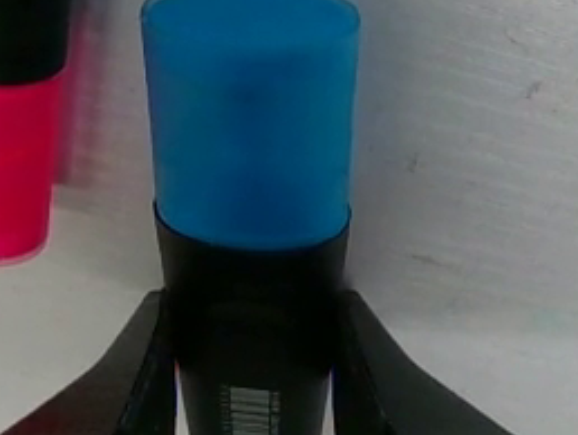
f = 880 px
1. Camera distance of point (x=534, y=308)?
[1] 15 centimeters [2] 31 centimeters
[1] 15 centimeters
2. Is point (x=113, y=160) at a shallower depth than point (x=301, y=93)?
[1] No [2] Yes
[1] No
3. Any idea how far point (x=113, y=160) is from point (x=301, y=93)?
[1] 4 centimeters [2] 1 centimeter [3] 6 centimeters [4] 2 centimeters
[1] 4 centimeters
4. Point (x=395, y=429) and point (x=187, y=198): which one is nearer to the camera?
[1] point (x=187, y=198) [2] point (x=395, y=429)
[2] point (x=395, y=429)
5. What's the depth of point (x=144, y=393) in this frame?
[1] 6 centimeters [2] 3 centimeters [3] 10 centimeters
[3] 10 centimeters
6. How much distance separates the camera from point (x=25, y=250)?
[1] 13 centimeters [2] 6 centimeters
[1] 13 centimeters
